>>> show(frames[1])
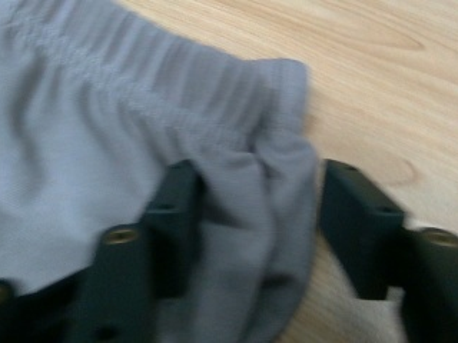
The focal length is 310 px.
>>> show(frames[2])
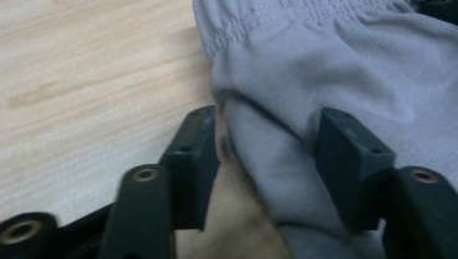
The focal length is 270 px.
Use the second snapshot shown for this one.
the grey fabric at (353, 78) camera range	103 millimeters
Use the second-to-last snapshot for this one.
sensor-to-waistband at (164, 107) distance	109 millimeters
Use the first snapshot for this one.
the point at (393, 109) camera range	129 millimeters
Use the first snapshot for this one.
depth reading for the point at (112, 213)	93 millimeters
